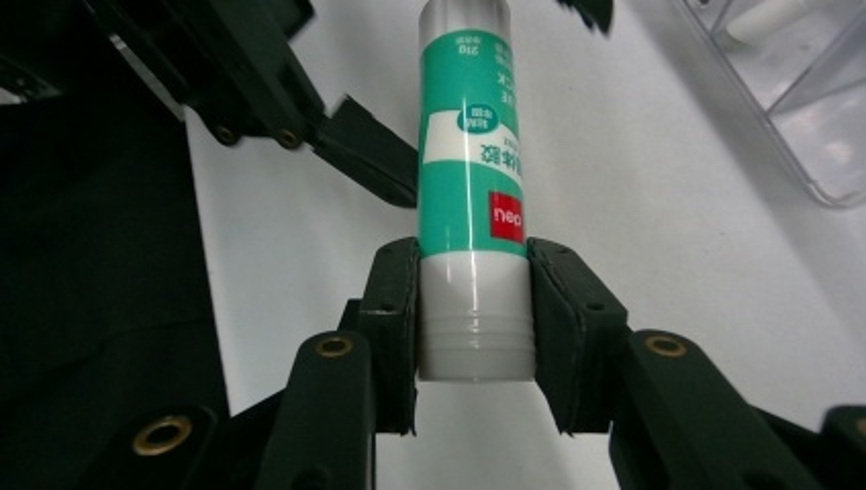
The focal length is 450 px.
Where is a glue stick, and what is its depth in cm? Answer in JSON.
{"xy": [476, 341], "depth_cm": 7.5}
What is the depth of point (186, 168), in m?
0.240
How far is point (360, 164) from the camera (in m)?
0.141
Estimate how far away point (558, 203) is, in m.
0.179
